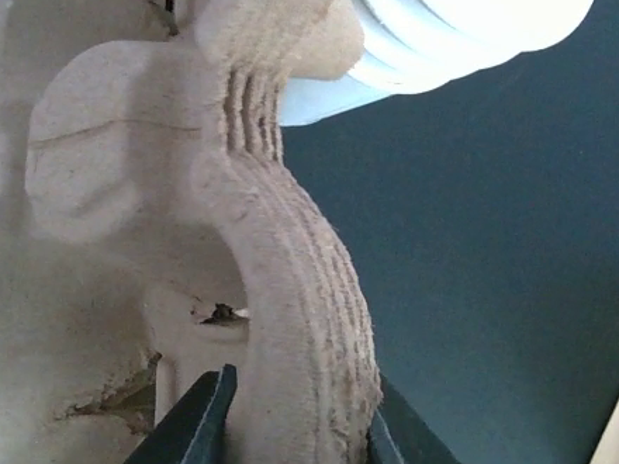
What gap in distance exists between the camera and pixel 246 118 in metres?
0.09

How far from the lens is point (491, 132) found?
36.1cm

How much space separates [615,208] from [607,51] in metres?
0.12

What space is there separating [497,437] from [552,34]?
10.35 inches

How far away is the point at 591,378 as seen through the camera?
1.262ft

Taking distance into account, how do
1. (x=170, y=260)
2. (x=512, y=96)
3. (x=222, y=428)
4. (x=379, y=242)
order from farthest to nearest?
(x=512, y=96) > (x=379, y=242) > (x=170, y=260) > (x=222, y=428)

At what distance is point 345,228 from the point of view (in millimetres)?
311

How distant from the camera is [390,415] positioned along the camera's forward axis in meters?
0.07

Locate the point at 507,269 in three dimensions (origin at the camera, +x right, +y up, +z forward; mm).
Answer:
(126, -24, 359)

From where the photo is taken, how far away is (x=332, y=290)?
0.268 ft

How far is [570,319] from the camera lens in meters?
0.38

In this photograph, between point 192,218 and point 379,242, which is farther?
point 379,242

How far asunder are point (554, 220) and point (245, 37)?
34.3cm

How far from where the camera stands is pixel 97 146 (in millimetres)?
94

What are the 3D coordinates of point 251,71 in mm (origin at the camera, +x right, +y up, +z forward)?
(-10, 27, 91)

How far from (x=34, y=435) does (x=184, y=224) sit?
0.210 feet

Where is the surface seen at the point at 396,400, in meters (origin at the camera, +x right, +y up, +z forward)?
(0.012, -0.024, 0.080)

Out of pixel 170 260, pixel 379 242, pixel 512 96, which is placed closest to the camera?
pixel 170 260

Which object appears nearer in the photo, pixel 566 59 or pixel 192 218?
pixel 192 218

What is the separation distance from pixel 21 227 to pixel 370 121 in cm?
23.5

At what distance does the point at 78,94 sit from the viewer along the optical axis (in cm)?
9.8

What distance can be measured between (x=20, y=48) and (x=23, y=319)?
60 mm

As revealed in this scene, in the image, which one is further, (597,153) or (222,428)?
(597,153)
